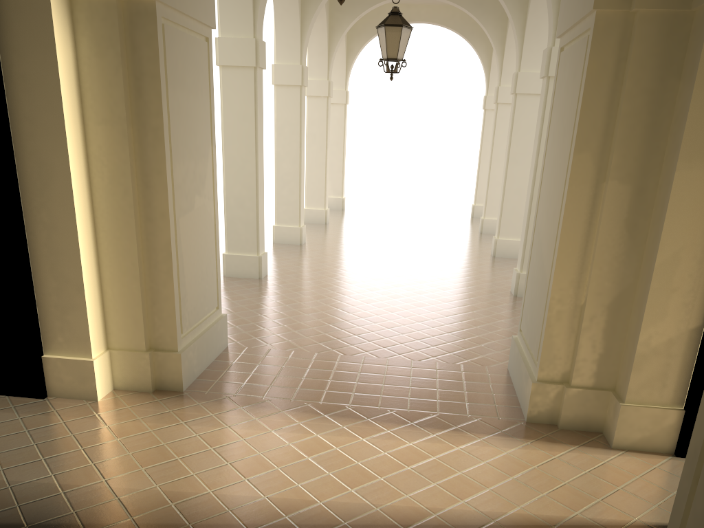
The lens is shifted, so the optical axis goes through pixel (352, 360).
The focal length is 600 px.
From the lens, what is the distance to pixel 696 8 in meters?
4.49

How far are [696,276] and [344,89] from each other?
1805 cm

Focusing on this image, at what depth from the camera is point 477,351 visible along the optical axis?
309 inches

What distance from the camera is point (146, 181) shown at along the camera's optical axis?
561cm

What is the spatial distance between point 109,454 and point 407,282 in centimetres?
747

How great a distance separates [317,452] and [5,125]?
3848mm

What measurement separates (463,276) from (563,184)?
6.75m

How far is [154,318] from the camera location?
6.08 meters

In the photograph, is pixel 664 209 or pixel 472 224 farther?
pixel 472 224

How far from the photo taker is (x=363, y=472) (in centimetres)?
492

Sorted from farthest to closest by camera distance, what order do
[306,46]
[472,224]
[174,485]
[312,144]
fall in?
1. [472,224]
2. [312,144]
3. [306,46]
4. [174,485]

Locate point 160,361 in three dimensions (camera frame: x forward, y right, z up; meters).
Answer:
(6.19, -1.97, -0.02)

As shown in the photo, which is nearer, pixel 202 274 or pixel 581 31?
pixel 581 31

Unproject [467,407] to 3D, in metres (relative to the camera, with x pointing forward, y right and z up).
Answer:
(6.20, 1.19, -0.49)

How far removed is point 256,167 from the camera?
34.7 ft

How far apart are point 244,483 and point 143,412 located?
166 centimetres

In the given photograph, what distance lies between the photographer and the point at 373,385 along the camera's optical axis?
6646 mm

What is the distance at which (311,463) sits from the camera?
5017 mm

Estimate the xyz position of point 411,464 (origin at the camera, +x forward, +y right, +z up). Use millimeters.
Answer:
(5072, 501, -879)

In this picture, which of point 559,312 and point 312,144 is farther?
point 312,144

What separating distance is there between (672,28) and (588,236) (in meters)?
1.65

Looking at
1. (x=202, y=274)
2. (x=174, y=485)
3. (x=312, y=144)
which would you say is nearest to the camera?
(x=174, y=485)

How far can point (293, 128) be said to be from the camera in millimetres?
13875
